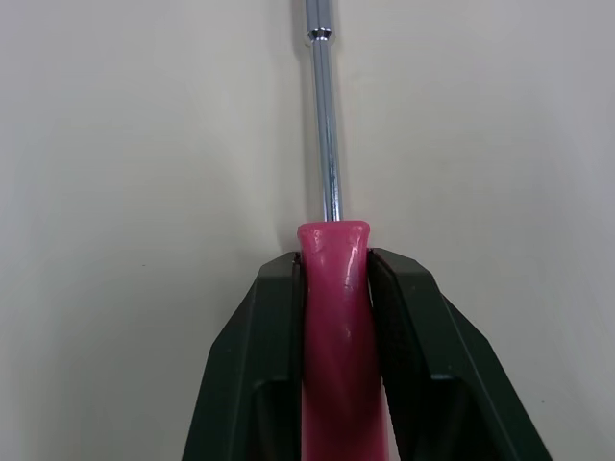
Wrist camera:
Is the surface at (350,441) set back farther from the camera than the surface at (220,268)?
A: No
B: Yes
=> A
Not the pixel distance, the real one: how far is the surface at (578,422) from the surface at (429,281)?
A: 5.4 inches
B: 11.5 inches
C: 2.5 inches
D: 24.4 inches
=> C
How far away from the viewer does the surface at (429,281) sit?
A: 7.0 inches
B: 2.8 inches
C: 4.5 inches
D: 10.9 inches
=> B
